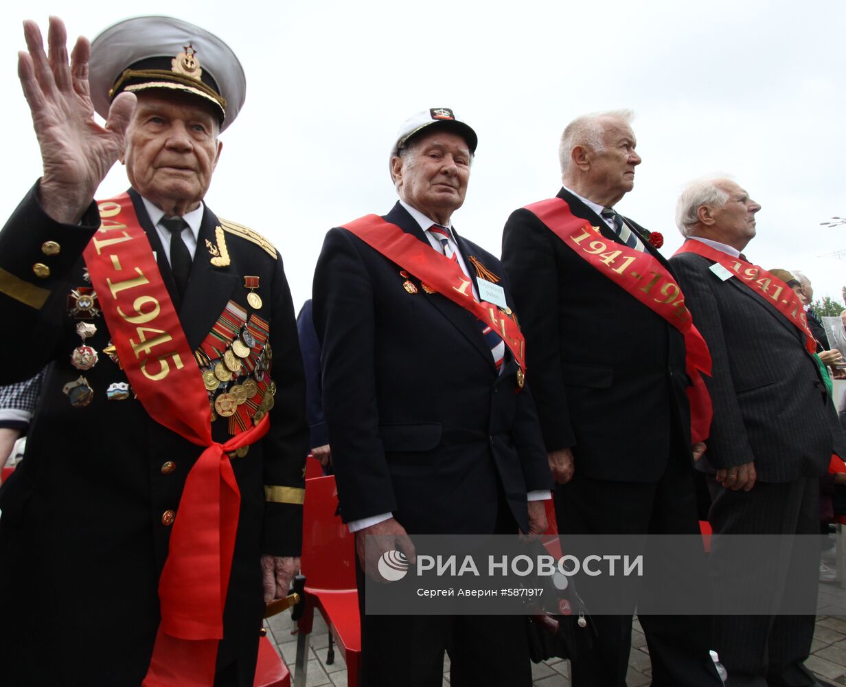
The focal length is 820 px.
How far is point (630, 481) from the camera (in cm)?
195.9
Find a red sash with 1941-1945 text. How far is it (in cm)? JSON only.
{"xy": [641, 288], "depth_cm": 204.6}
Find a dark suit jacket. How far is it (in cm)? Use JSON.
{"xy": [418, 396], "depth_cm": 166.4}
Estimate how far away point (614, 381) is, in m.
2.017
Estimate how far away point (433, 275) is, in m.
1.758
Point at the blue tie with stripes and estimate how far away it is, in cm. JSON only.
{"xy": [485, 328], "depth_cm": 178.7}
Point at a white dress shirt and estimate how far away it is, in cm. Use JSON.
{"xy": [463, 266], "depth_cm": 191.1}
